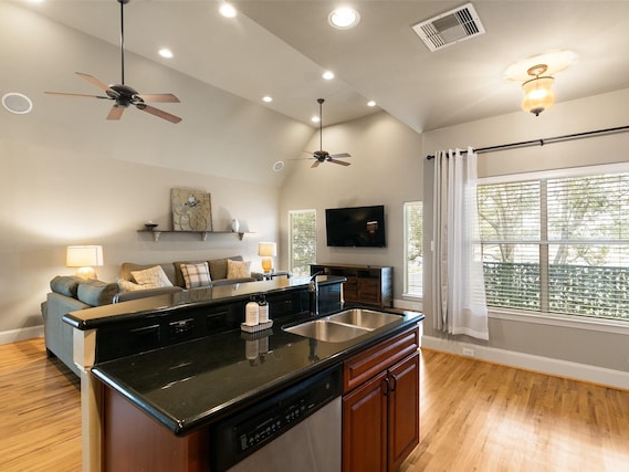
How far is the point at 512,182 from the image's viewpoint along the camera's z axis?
3592mm

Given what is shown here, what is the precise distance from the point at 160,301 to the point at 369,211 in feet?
16.8

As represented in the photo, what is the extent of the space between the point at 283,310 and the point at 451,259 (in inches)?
99.8

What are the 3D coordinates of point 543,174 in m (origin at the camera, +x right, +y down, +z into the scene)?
(2.45, -0.66, 3.37)

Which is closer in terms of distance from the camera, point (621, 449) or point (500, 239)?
point (621, 449)

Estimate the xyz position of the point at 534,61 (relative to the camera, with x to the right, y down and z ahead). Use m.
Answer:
(1.70, -1.35, 2.44)

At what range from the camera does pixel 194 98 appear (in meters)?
5.20

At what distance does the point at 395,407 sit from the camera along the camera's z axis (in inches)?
71.5

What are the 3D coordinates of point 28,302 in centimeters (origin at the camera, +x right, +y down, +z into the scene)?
(-396, 92, 473)

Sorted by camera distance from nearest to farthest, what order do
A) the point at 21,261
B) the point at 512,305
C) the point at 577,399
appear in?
1. the point at 577,399
2. the point at 512,305
3. the point at 21,261

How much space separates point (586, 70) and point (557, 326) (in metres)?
2.43

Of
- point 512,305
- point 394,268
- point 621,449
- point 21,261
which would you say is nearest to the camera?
point 621,449

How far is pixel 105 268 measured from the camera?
5.46 metres

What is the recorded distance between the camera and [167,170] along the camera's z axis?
20.2ft

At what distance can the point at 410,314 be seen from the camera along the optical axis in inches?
85.8

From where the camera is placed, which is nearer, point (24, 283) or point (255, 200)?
point (24, 283)

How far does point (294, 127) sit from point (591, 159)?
5.13 metres

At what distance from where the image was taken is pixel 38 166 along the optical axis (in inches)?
189

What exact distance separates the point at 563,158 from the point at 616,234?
0.89 m

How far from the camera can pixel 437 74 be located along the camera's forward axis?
107 inches

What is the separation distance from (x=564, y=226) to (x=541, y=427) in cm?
200

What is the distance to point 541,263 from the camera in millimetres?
3429
